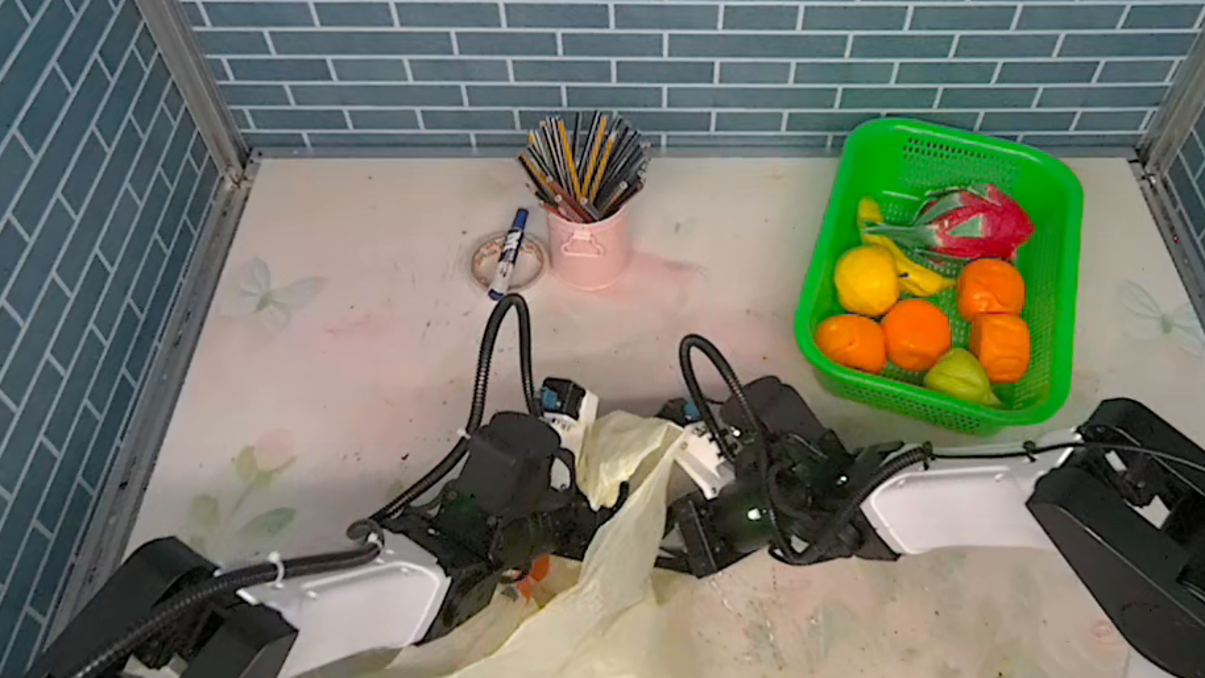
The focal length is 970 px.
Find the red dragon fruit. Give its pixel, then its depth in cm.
(965, 222), 106.5 cm
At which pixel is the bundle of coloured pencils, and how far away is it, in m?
(587, 168), 1.056 m
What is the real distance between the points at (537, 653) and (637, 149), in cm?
50.5
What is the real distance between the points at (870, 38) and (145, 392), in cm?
90.9
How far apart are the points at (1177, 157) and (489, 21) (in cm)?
88.3
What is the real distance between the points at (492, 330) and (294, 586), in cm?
24.8
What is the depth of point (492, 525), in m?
0.699
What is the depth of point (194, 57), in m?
1.128
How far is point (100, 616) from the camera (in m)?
0.463
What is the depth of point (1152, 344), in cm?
107.8
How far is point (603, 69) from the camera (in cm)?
117.1
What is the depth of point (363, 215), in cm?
117.4
